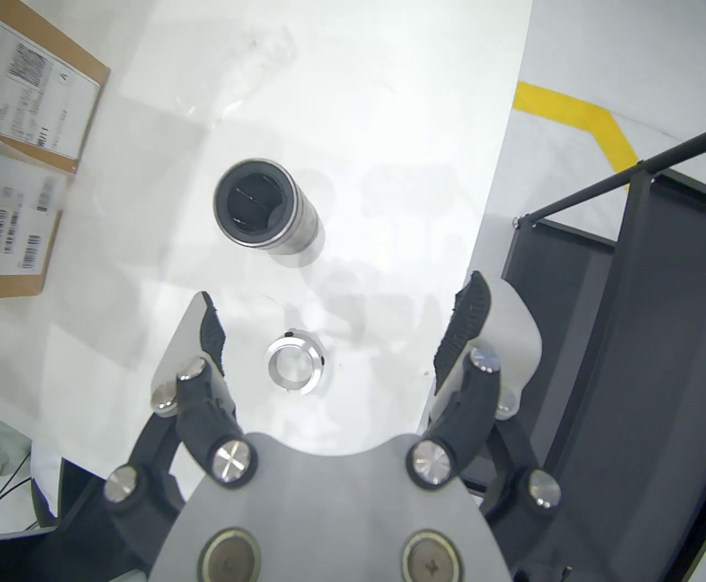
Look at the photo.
Operator: How far is the dark cylinder at pixel 268,206 from me, looking through this camera, in meters? Number only.
Robot: 0.184
Operator: Give the 3D distance separating the dark cylinder at pixel 268,206 and point 507,486. In meters, please. Number only.
Robot: 0.188
Operator: Of point 255,505 and point 101,179, which one is farther from the camera?
Robot: point 101,179
Operator: From the camera, how far is point 133,110, in meters? Number only.
Robot: 0.225
Operator: How far are point 336,226 and point 133,110 from each other, in meters? Number only.
Robot: 0.217
Operator: How far is point 229,37 from where the picture was taken, in meters? Number only.
Robot: 0.211
Operator: Tell me the distance between the camera and point 336,226. In meters, please. Number only.
Robot: 0.211
Operator: In this picture, how far from the camera is point 507,486, in meters? Number only.
Robot: 0.067
